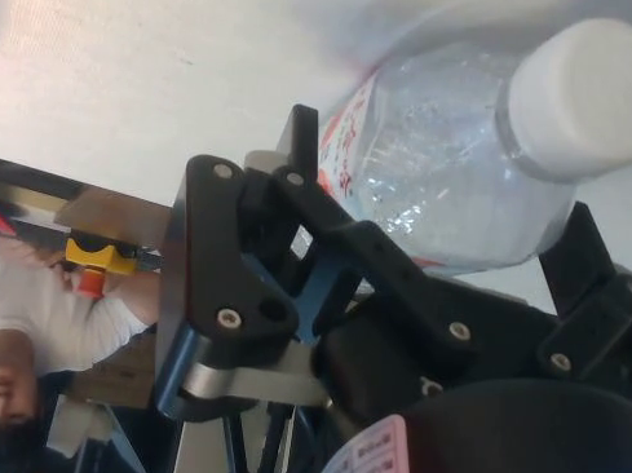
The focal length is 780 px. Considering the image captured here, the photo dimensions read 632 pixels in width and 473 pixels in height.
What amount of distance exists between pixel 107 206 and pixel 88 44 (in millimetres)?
603

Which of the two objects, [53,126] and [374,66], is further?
[53,126]

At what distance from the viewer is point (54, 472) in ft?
11.962

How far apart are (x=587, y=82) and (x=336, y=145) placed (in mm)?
98

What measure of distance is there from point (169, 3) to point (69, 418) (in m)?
3.188

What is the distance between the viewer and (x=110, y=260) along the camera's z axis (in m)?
1.212

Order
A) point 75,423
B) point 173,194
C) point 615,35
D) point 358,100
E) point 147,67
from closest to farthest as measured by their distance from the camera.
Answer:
point 615,35 → point 358,100 → point 147,67 → point 173,194 → point 75,423

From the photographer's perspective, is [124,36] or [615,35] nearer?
[615,35]

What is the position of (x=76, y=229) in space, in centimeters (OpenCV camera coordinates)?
(-33.4, -0.9, 112.0)

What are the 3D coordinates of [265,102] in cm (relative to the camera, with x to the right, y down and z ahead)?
(-2.0, -5.2, 31.3)

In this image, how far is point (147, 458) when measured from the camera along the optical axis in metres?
3.449

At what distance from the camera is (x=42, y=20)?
0.919 feet

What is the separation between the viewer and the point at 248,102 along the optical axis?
31.7 cm

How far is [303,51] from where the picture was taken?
0.258 meters

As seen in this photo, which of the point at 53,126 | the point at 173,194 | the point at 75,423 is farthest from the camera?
the point at 75,423

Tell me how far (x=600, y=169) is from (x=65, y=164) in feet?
1.324

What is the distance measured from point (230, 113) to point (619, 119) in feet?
0.653

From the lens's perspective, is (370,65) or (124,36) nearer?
(370,65)

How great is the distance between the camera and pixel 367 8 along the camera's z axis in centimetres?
22.2

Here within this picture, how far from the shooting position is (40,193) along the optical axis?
1.117 m

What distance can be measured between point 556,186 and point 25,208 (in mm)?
1091

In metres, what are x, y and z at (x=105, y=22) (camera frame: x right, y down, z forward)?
(-0.070, -0.071, 0.271)

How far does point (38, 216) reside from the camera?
1226 mm
